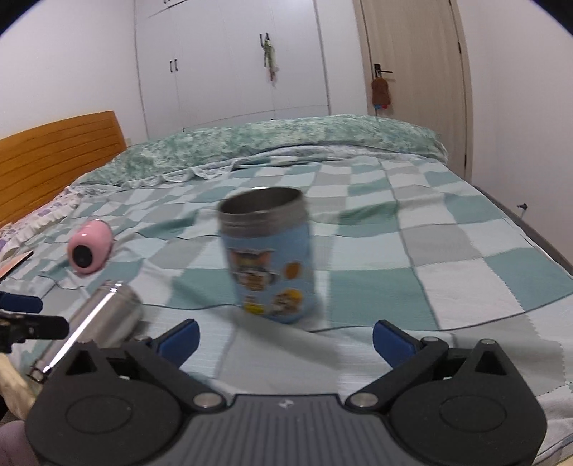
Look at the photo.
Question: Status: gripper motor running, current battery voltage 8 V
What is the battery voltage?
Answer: The battery voltage is 8 V.

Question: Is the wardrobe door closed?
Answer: Yes, it's closed

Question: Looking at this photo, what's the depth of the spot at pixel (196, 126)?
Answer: Approximately 2060 millimetres

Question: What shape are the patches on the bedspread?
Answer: Squares or rectangles

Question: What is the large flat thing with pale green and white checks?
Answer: It is a bed covered with a checked bedspread.

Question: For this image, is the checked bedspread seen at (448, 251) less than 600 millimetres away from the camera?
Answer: Yep

